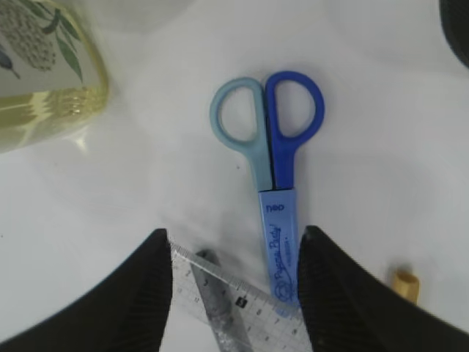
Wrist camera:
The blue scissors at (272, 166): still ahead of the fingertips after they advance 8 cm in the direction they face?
no
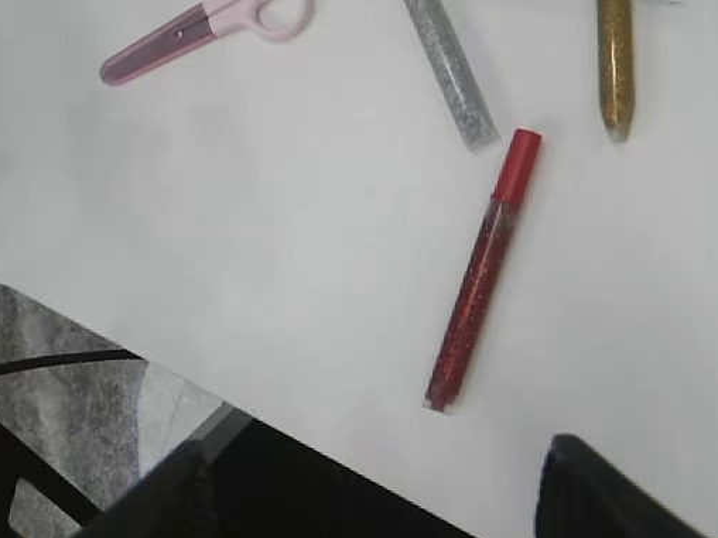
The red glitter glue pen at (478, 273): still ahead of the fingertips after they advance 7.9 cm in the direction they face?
yes
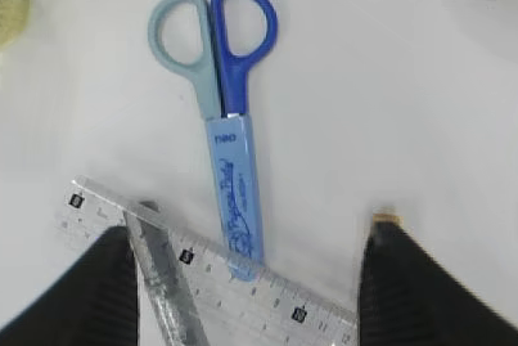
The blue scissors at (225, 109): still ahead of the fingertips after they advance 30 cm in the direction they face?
no
